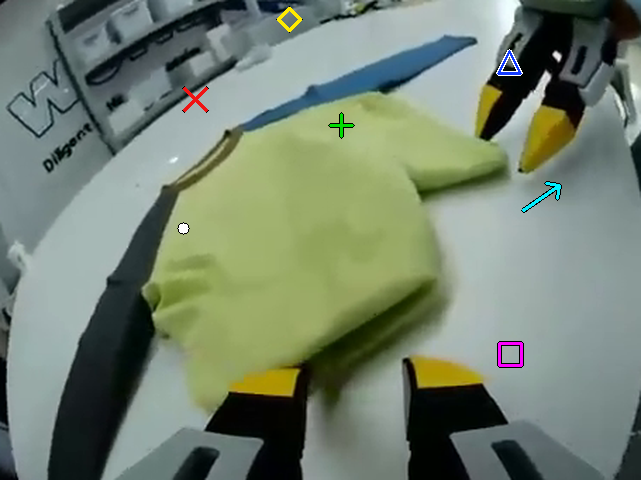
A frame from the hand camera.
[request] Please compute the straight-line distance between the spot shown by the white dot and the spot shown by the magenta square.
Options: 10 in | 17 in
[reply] 10 in
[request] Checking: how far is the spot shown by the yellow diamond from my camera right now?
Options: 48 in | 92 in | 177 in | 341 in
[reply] 48 in
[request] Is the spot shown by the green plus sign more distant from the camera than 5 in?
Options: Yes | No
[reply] Yes
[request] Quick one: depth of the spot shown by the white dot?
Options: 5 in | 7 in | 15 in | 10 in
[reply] 10 in
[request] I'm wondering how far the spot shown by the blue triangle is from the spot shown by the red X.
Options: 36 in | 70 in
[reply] 36 in
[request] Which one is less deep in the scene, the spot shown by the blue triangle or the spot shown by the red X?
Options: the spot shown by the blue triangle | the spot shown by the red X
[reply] the spot shown by the blue triangle
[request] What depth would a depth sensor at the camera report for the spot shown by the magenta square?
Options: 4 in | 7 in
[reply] 4 in
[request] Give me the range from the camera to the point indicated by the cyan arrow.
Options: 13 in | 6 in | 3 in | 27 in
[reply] 6 in
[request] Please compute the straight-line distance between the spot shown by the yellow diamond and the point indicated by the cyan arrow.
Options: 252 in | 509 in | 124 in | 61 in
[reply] 61 in
